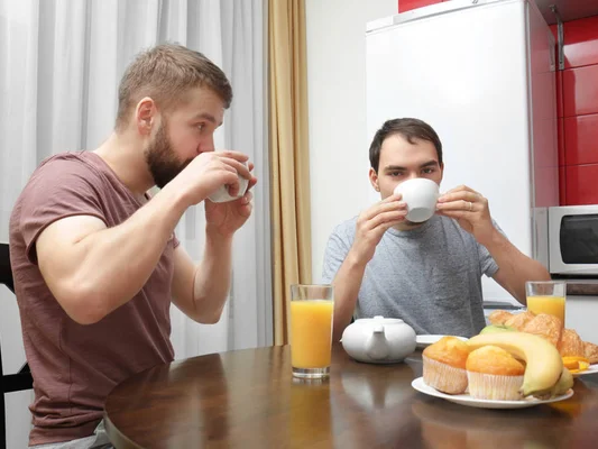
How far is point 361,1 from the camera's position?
3.21 meters

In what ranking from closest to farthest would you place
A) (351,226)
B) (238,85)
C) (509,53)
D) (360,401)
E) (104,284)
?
(360,401), (104,284), (351,226), (509,53), (238,85)

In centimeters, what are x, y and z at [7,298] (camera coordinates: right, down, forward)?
(-89, 22, 177)

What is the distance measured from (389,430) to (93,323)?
66 centimetres

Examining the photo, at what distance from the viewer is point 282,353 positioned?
1203mm

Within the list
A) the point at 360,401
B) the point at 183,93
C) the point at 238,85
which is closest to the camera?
the point at 360,401

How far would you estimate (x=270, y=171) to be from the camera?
3.11 meters

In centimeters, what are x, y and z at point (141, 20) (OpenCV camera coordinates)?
(-63, -82, 235)

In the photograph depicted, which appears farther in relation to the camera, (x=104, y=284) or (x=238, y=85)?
(x=238, y=85)

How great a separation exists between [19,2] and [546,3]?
2.09 m

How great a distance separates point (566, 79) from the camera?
272 centimetres

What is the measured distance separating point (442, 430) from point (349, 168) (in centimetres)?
262

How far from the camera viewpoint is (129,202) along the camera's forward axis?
1.25 metres

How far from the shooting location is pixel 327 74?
332 cm

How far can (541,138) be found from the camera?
241 centimetres

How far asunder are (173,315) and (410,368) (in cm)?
157

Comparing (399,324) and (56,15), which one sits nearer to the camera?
(399,324)

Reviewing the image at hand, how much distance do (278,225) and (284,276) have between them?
273mm

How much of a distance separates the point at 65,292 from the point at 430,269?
3.53 feet

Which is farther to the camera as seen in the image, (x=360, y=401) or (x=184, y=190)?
(x=184, y=190)

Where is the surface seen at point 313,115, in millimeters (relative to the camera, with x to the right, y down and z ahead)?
(84, -632, 3361)

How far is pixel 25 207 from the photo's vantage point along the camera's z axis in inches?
42.6

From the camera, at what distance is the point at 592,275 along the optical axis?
2.24 metres
